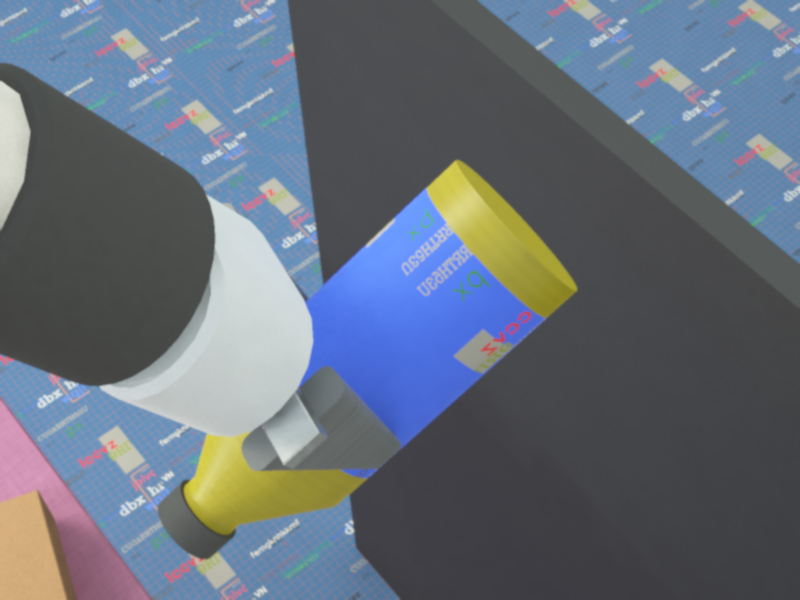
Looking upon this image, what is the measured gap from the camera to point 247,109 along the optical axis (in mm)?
2123

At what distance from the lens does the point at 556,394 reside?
0.923 meters

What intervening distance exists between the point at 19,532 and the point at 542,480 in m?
0.413

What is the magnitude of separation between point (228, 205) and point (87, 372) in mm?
114

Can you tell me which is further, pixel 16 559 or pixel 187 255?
pixel 16 559

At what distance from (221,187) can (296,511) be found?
1568 mm

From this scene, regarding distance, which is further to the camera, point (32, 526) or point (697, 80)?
point (697, 80)

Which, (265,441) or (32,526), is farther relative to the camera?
(32,526)

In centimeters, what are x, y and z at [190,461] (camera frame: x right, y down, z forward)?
(-28.0, 21.6, 177.9)

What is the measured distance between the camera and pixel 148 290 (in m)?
0.373

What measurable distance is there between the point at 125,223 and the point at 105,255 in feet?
0.035

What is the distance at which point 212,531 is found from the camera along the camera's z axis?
0.516m

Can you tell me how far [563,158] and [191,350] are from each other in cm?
38.8

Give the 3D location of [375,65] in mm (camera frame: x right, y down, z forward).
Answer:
(-16, -152, 862)

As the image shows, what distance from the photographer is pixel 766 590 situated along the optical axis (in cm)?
83.2

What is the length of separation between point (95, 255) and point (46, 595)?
481 mm

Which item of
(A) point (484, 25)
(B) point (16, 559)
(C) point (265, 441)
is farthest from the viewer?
(B) point (16, 559)

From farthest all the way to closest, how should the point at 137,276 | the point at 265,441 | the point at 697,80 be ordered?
the point at 697,80 → the point at 265,441 → the point at 137,276

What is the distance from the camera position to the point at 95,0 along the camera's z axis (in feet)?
7.438

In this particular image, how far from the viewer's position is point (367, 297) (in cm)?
47.8

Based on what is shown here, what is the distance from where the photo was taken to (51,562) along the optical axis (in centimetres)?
79.2

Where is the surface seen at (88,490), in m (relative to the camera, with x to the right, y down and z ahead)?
(-0.411, 0.252, 1.759)

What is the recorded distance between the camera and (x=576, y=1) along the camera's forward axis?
88.19 inches
